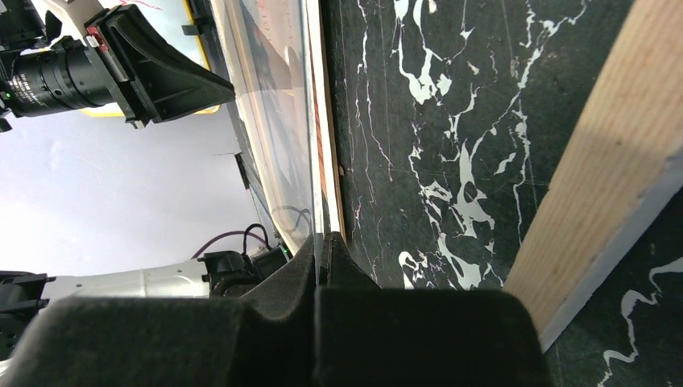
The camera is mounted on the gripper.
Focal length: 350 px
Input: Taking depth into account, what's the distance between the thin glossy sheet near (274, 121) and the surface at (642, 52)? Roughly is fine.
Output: Approx. 331 mm
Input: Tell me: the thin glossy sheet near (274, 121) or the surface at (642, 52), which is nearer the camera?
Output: The surface at (642, 52)
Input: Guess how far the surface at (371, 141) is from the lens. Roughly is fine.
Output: Approx. 192 mm
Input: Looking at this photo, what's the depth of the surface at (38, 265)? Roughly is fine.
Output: Approx. 716 mm
